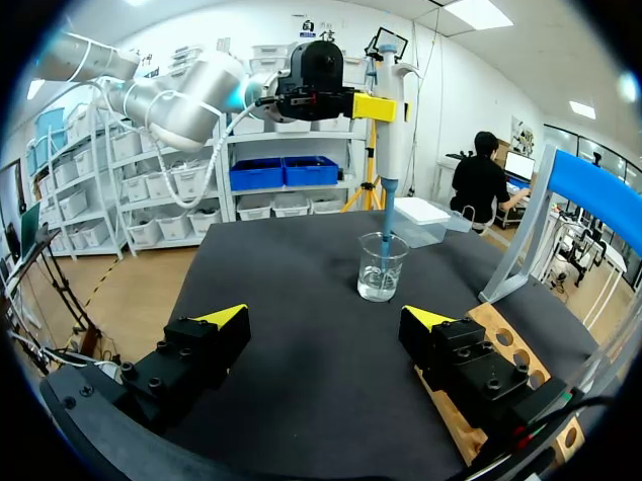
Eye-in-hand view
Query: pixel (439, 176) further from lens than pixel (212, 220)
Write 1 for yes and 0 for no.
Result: 1
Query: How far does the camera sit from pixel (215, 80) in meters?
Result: 0.22 m
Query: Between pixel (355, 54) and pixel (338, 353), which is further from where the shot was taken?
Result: Pixel (355, 54)
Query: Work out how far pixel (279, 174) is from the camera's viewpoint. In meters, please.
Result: 1.53 m
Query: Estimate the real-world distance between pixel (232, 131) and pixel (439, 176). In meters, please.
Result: 2.25 m
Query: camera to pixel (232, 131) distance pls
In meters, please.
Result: 1.40 m
